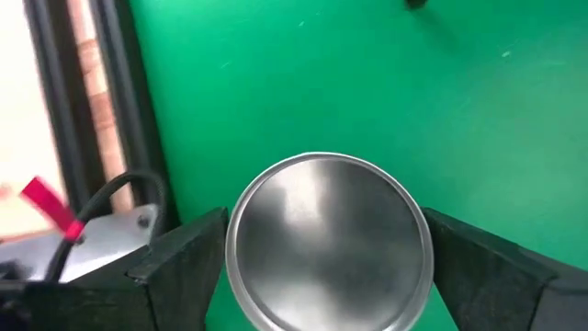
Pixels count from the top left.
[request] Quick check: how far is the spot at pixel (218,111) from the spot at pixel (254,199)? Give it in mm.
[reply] 109 mm
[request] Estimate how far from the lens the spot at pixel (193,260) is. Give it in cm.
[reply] 7.8 cm
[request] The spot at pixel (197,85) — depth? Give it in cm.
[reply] 19.8 cm
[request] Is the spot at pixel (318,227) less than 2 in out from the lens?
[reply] No
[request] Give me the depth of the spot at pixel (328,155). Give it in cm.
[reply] 10.4 cm
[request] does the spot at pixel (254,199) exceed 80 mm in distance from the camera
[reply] Yes
